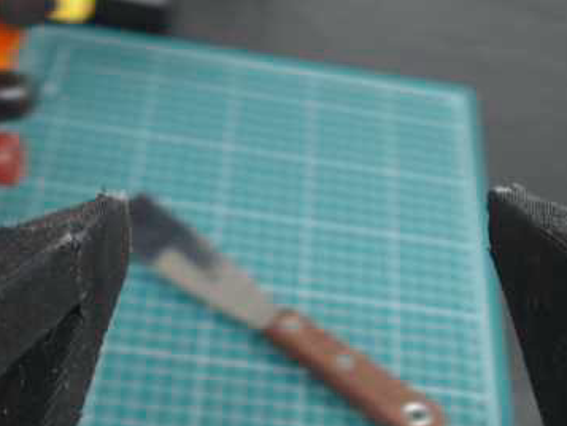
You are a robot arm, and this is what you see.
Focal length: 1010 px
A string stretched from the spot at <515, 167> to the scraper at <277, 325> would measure 8.6 in.
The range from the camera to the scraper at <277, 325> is 20.5 in.
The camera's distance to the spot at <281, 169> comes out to 23.8 in.
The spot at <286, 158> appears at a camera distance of 24.0 in.
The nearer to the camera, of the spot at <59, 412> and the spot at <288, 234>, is the spot at <59, 412>.
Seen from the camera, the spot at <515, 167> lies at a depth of 25.6 in.
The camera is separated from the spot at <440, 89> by 26.9 in.
